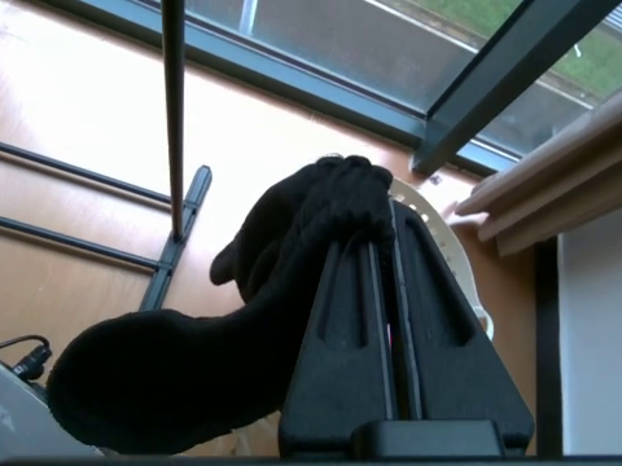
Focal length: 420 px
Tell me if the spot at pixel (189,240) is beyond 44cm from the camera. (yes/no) Yes
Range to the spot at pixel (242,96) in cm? 111.8
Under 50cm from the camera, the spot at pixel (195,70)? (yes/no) No
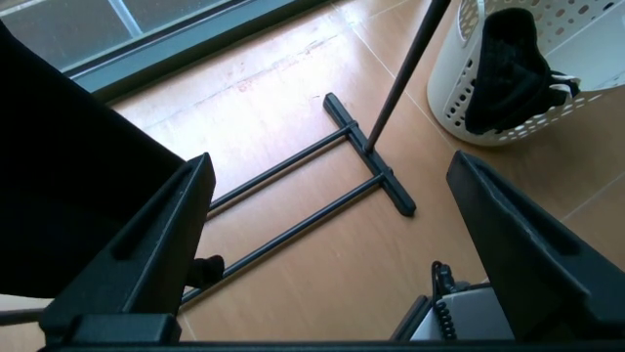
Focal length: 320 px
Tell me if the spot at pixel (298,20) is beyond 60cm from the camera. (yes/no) Yes
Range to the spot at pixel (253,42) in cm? 99.0
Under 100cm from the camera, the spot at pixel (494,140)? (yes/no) Yes
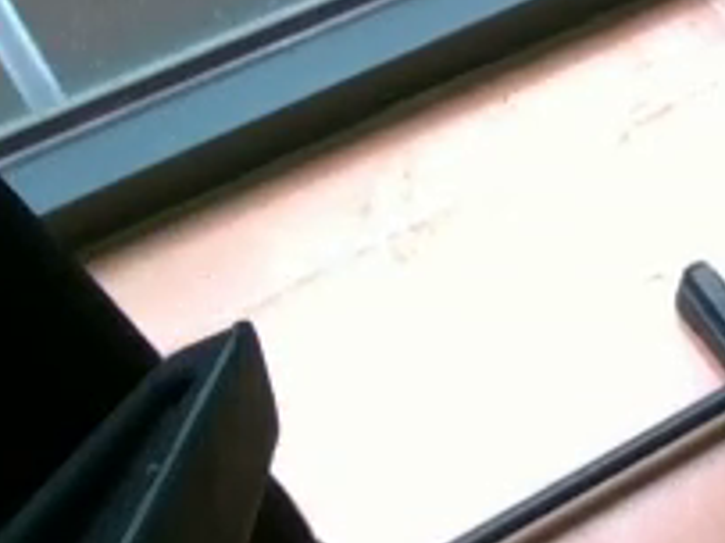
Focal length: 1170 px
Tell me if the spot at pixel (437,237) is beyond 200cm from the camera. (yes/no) No
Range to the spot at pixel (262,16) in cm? 114.1
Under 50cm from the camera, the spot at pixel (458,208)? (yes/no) No
